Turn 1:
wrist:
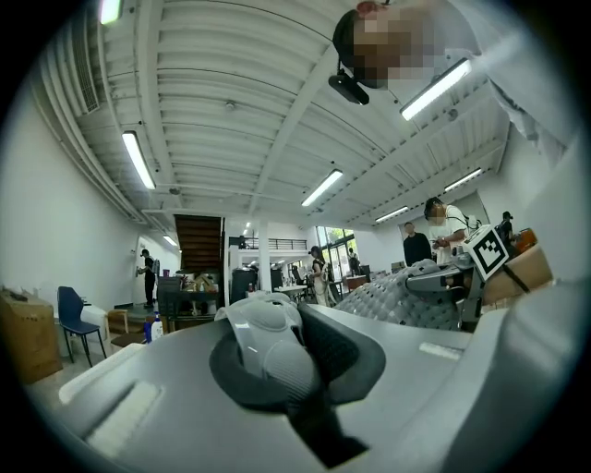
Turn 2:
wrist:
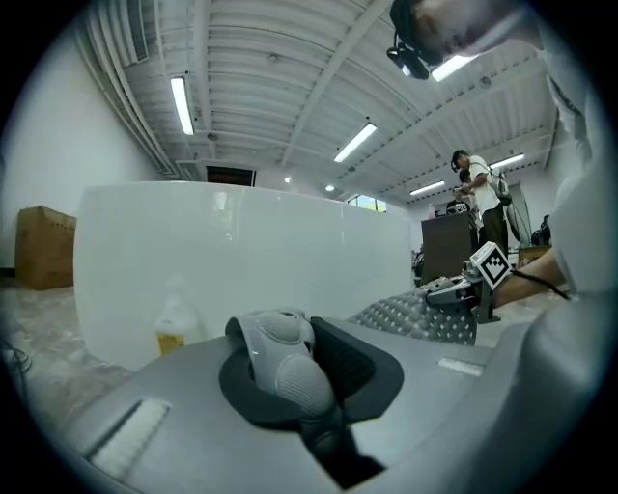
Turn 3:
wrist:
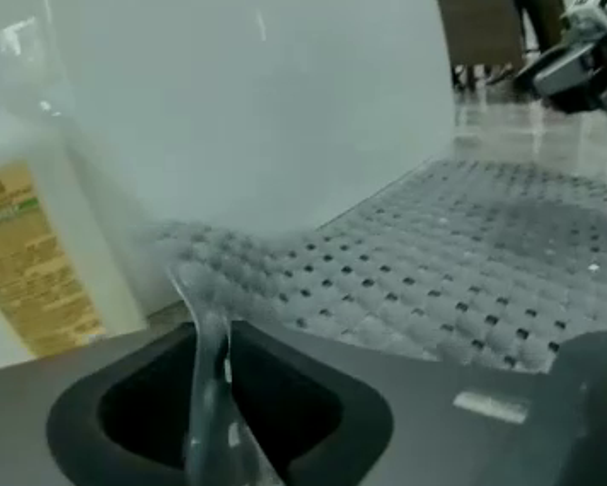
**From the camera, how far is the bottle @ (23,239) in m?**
0.10 metres

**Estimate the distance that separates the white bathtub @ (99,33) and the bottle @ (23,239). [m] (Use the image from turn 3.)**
0.19 metres

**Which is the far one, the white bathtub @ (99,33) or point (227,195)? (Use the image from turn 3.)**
point (227,195)

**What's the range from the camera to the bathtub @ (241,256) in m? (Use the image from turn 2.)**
0.36 metres

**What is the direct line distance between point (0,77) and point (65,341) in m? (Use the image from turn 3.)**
0.23 metres

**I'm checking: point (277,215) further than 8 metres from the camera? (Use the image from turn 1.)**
no

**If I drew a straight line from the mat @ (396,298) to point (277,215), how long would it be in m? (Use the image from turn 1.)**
3.81 metres

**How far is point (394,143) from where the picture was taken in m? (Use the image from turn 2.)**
2.43 metres

